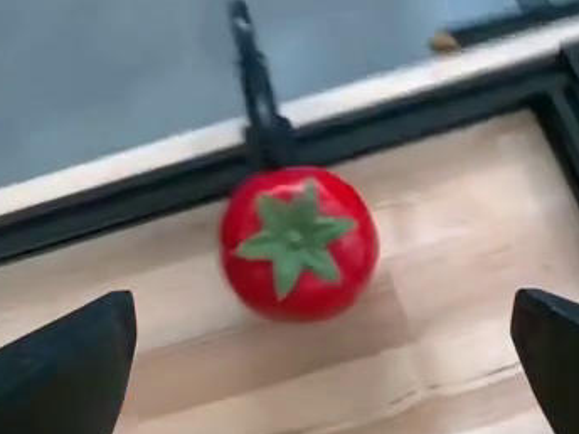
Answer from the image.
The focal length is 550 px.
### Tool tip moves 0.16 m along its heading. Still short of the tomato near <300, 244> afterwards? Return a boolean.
False

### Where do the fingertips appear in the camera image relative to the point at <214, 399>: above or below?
Above

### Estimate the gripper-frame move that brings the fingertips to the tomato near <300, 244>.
0.003 m left, then 0.031 m down, then 0.109 m forward

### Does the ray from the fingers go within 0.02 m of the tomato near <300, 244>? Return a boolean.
False

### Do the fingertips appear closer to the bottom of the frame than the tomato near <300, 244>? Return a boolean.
True

